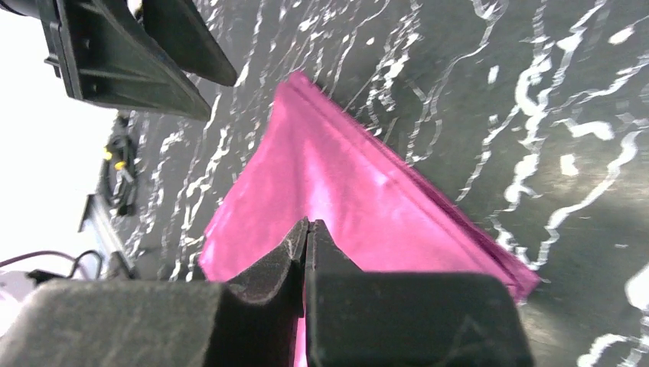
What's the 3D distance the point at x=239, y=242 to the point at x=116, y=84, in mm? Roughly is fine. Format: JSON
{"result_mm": 189}
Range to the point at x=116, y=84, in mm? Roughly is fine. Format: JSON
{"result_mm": 219}
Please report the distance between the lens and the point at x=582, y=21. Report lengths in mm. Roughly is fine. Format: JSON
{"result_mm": 177}
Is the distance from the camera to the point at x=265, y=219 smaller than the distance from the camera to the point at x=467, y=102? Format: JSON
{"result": false}
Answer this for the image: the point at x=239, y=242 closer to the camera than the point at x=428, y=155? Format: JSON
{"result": false}
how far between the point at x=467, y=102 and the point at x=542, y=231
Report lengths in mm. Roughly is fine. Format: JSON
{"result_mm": 90}
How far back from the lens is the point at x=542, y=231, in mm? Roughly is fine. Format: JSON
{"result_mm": 181}
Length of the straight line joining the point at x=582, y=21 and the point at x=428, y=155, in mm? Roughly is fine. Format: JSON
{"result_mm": 108}
